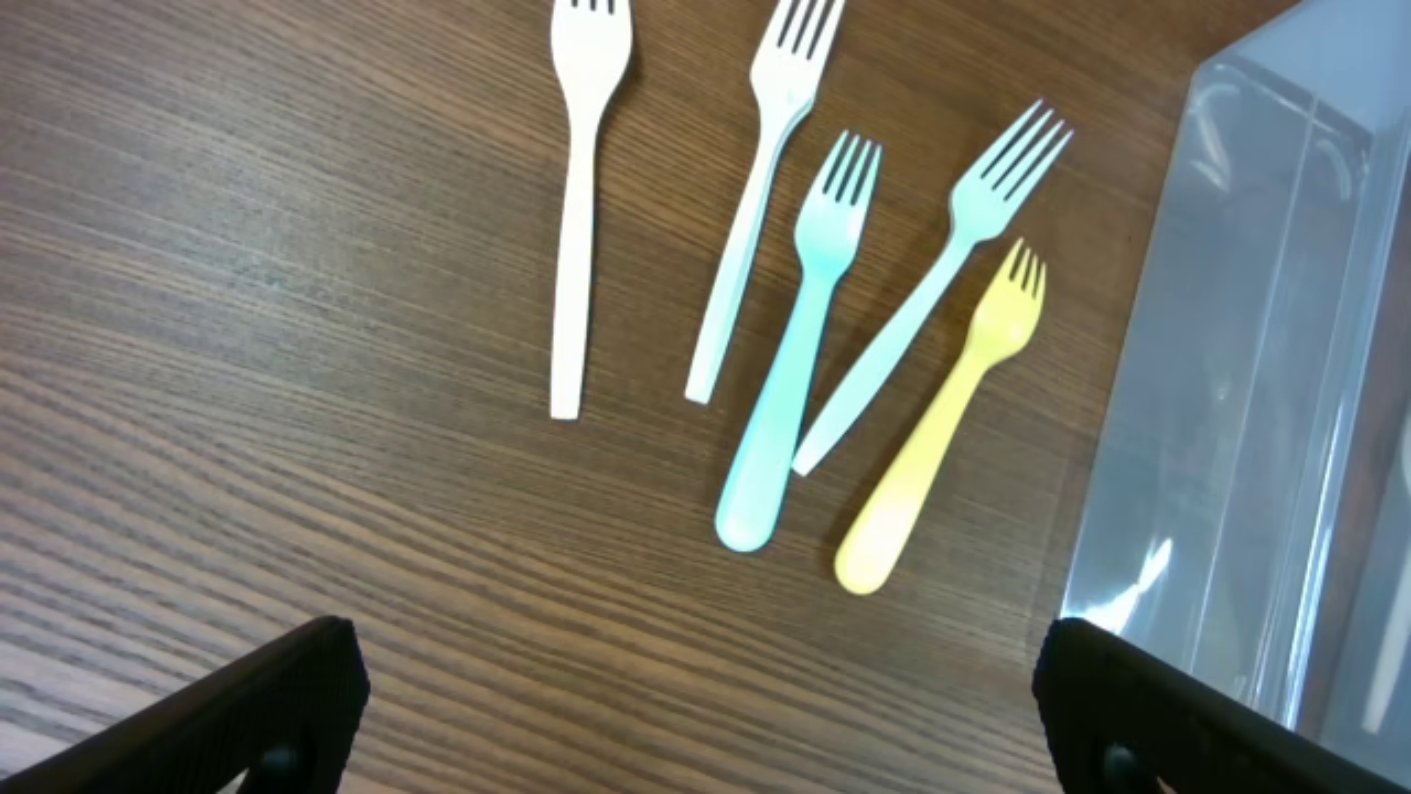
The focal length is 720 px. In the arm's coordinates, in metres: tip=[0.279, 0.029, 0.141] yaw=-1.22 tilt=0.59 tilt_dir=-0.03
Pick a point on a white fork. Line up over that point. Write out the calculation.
White fork: pixel (589, 36)
Spot straight below the gripper: (592, 530)
Offset right in the image ≈ -0.006 m
Offset up in the image ≈ 0.169 m
Image right, in the arm's axes = (cos(yaw), sin(yaw)) = (cos(-1.22), sin(-1.22)) = (0.344, -0.939)
Image up, in the arm's axes = (-sin(yaw), cos(yaw)) = (0.939, 0.344)
Move = offset right × image right + offset up × image up = -0.006 × (0.344, -0.939) + 0.169 × (0.939, 0.344) = (0.157, 0.064) m
New position = tip + move = (0.279, 0.029) + (0.157, 0.064) = (0.436, 0.093) m
Distance to move = √(0.157² + 0.064²) = 0.170 m
Lined up to begin with (within 0.02 m)? 0.170 ≥ 0.02, so no
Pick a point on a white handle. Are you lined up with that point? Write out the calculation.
White handle: pixel (733, 276)
Spot straight below the gripper: (592, 530)
Offset right in the image ≈ 0.049 m
Offset up in the image ≈ 0.092 m
Image right, in the arm's axes = (cos(yaw), sin(yaw)) = (cos(-1.22), sin(-1.22)) = (0.344, -0.939)
Image up, in the arm's axes = (-sin(yaw), cos(yaw)) = (0.939, 0.344)
Move = offset right × image right + offset up × image up = 0.049 × (0.344, -0.939) + 0.092 × (0.939, 0.344) = (0.103, -0.014) m
New position = tip + move = (0.279, 0.029) + (0.103, -0.014) = (0.382, 0.015) m
Distance to move = √(0.103² + (-0.014)²) = 0.104 m
Lined up (within 0.02 m)? 0.104 ≥ 0.02, so no
